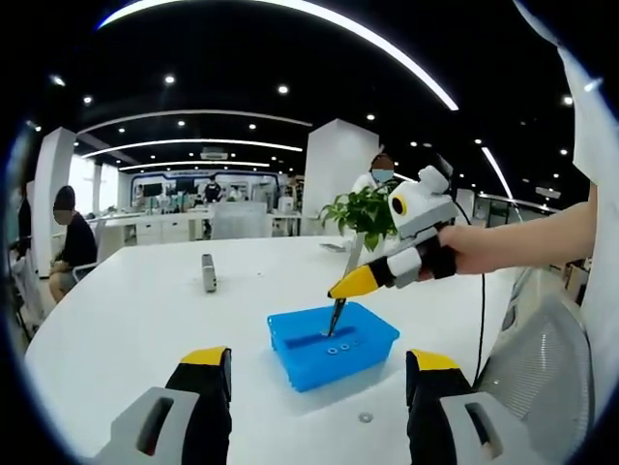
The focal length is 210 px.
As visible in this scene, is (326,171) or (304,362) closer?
(304,362)

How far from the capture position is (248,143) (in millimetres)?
4229

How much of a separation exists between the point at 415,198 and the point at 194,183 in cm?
554.8

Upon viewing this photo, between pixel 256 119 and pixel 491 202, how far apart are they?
571.1cm

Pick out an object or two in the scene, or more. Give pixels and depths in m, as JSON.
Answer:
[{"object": "tweezers", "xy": [337, 316], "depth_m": 0.215}]

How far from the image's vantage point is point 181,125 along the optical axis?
2832 millimetres

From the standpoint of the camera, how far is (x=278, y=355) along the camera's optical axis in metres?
0.28

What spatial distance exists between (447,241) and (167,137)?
521.7 centimetres

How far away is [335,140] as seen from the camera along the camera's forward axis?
2.81 m

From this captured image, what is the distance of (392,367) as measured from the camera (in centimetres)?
26.3

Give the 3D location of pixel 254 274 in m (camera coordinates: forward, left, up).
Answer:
(0.601, 0.202, -0.071)

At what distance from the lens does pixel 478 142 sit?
2.50 m

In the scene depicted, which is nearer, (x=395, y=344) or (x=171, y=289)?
(x=395, y=344)

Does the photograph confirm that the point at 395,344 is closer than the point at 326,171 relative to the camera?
Yes

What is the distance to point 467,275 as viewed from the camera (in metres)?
0.71

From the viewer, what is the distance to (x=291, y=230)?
4069mm

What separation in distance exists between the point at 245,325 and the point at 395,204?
1.061 feet

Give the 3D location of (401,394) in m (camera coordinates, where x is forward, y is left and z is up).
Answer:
(0.207, -0.108, -0.191)
